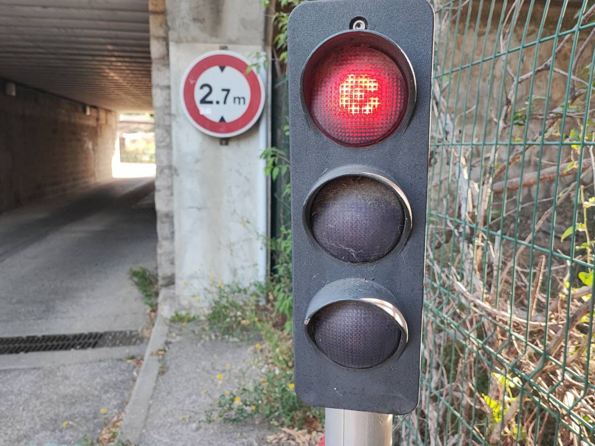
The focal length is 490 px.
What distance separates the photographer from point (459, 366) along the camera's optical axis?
2218 millimetres

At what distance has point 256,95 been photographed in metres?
4.57

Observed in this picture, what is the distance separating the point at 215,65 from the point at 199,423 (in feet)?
9.98

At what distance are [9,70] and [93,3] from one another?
18.0 ft

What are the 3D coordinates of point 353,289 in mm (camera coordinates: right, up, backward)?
(115, -136, -997)

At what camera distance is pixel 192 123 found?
4536 millimetres

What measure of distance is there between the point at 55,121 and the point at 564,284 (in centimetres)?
1524

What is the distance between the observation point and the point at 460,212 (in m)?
2.35

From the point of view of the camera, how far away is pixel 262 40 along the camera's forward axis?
454 cm

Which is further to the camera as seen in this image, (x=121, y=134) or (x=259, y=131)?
(x=121, y=134)

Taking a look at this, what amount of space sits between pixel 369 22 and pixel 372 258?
0.46m

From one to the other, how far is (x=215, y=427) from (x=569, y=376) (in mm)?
2203

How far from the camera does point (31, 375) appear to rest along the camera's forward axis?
13.2 feet

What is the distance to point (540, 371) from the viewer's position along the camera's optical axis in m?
1.59

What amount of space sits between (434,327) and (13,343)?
4.11 meters

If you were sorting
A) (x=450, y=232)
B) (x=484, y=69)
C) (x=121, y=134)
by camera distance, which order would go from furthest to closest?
(x=121, y=134)
(x=484, y=69)
(x=450, y=232)

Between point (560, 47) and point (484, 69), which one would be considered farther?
point (484, 69)

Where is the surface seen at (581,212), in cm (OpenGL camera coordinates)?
(175, 6, -299)

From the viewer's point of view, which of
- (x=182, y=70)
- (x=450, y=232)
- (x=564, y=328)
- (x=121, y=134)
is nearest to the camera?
(x=564, y=328)

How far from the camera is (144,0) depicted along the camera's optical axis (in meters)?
5.85

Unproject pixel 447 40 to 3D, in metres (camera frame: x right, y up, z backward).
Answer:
(0.66, 0.81, -2.15)

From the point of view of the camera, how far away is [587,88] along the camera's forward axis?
1295 mm

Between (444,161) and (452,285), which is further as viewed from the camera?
(444,161)
